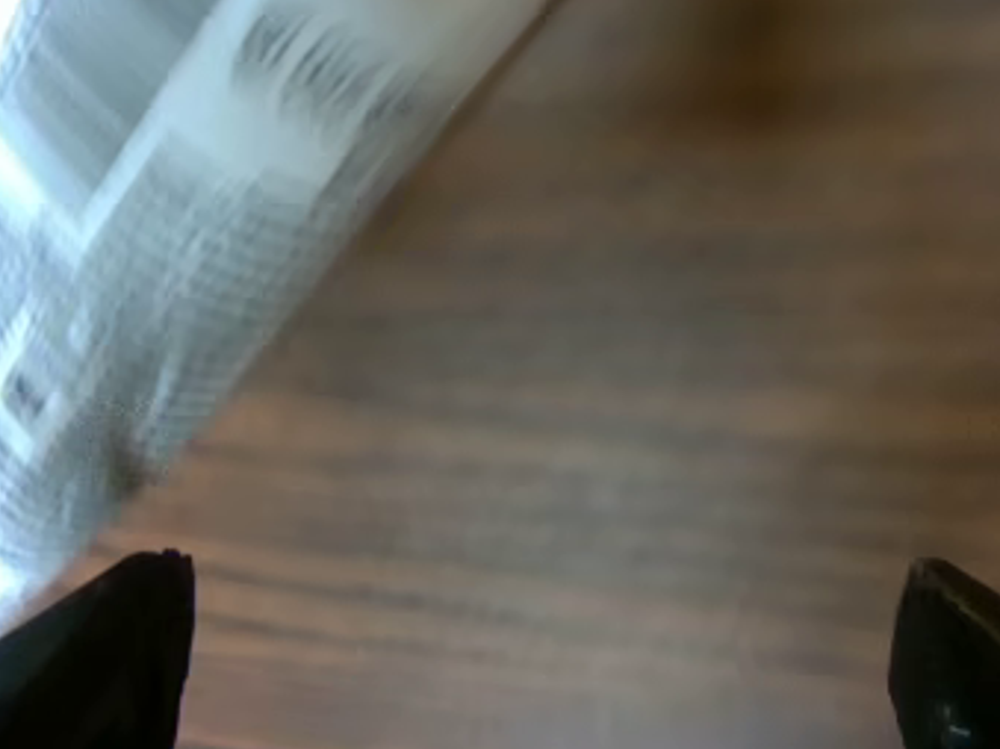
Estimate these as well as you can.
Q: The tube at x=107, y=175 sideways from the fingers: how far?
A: 34 millimeters to the left
